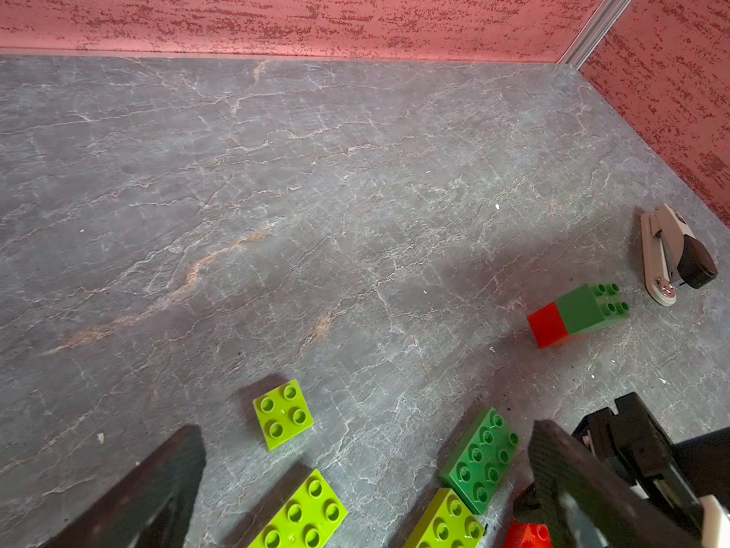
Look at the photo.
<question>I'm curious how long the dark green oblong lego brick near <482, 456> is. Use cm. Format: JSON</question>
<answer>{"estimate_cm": 6.3}</answer>
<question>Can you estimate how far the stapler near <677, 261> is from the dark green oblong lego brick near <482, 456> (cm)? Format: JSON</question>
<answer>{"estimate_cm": 36.6}</answer>
